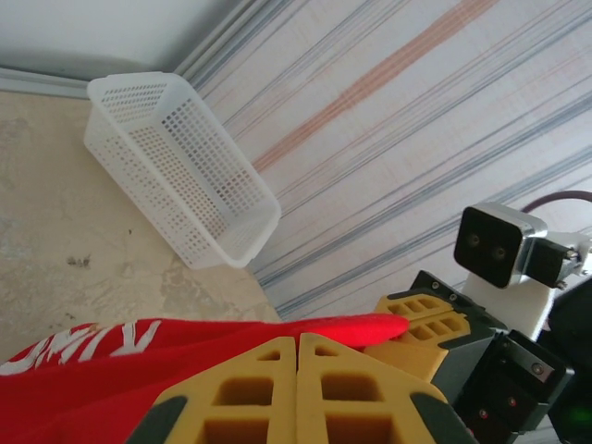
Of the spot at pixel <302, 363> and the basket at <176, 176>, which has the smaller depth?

the spot at pixel <302, 363>

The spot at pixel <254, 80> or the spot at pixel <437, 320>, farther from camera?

the spot at pixel <254, 80>

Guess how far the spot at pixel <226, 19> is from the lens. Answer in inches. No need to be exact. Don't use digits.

twenty-eight inches

